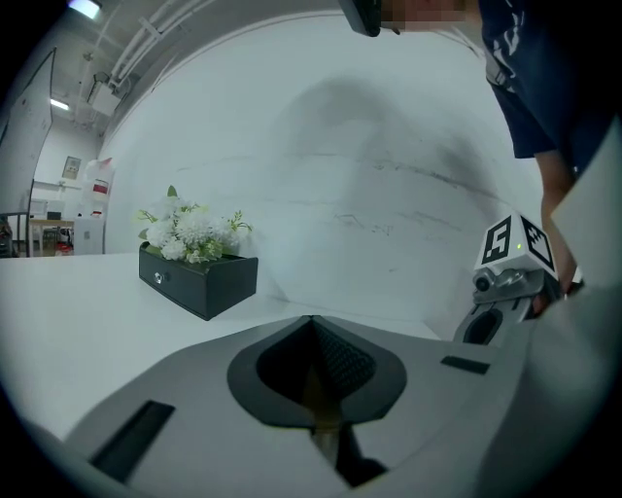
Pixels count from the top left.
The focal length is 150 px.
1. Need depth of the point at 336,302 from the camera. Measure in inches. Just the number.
11.2
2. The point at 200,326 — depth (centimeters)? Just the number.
16.0
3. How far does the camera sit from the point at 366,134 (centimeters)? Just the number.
26.4
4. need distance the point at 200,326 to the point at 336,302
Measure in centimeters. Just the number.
24.0
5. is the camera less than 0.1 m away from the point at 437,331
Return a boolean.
false
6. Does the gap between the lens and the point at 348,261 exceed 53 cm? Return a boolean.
false
